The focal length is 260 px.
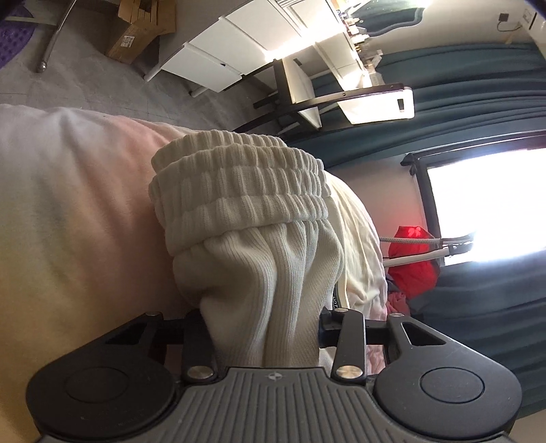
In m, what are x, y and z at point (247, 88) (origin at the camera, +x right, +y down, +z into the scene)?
(-0.197, -1.029, 1.563)

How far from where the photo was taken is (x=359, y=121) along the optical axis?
4.060 ft

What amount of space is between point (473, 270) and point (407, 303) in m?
0.52

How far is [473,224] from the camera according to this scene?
4.560ft

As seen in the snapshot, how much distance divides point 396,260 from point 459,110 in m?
1.15

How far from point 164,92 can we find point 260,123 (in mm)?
514

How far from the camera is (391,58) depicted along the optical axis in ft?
4.48

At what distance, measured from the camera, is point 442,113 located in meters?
1.28

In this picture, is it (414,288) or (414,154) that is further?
(414,154)

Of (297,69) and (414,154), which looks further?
(414,154)

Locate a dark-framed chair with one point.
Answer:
(307, 99)

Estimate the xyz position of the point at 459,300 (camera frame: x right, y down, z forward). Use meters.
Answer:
(1.261, 0.445, 1.372)

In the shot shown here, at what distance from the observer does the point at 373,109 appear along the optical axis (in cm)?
107.5

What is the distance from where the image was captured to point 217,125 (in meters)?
1.24

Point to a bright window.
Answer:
(488,211)

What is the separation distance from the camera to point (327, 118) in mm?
1637

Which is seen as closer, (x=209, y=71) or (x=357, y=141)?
(x=209, y=71)

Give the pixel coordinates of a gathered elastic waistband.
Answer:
(239, 191)

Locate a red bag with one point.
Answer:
[416, 277]

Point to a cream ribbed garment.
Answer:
[259,266]

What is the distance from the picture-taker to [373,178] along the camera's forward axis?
169.8 cm

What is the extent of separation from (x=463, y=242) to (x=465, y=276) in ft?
1.85
